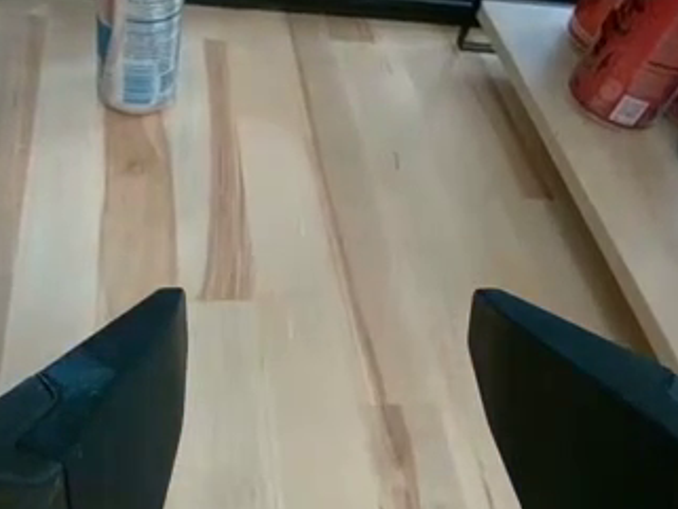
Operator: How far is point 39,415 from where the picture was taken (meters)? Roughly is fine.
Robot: 0.06 meters
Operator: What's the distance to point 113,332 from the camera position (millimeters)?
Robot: 86 millimeters
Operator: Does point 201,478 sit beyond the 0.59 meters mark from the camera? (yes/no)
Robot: No
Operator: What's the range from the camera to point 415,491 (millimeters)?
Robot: 338 millimeters
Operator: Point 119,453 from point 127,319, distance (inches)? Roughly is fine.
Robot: 1 inch
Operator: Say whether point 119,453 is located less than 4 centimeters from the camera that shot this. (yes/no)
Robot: No
